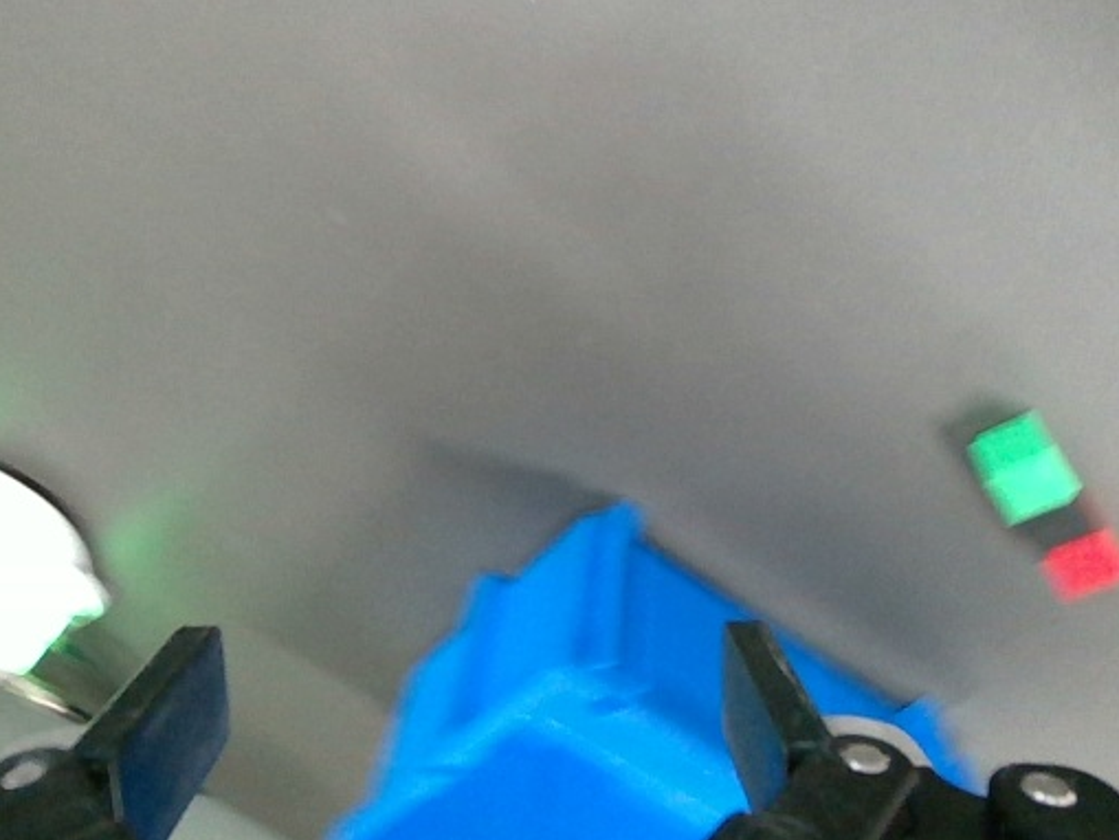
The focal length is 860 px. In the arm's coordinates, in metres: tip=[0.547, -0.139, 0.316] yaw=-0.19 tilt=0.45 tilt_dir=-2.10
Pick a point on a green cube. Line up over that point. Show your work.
Green cube: pixel (1023, 469)
Where the gripper would land: (607, 174)
Error right in the image ≈ 0.228 m
Error up in the image ≈ -0.143 m
Image right, in the arm's axes = (cos(yaw), sin(yaw)) = (cos(-0.19), sin(-0.19)) = (0.982, -0.189)
Image up, in the arm's axes = (-sin(yaw), cos(yaw)) = (0.189, 0.982)
Move = error right × image right + error up × image up = 0.228 × (0.982, -0.189) + (-0.143) × (0.189, 0.982) = (0.197, -0.184) m
Target = tip + move = (0.547, -0.139) + (0.197, -0.184) = (0.744, -0.323) m
Distance to move = √(0.197² + (-0.184)²) = 0.270 m
Lined up before the move (within 0.02 m)? 0.270 ≥ 0.02, so no
